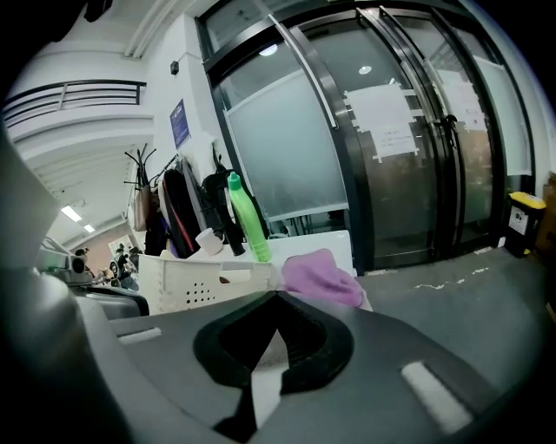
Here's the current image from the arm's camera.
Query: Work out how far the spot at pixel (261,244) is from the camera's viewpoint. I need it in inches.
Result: about 13.0 inches
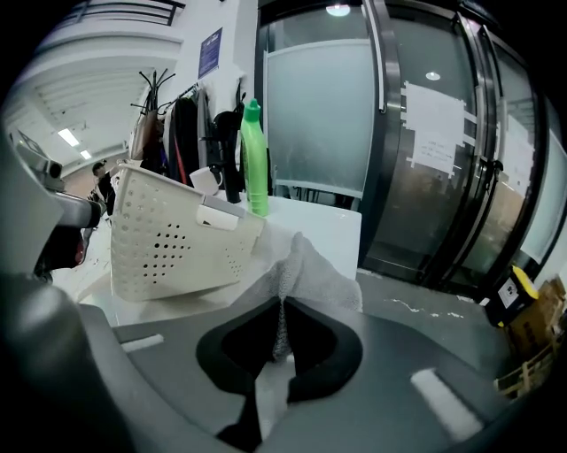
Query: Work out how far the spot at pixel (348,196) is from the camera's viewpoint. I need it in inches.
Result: about 41.8 inches
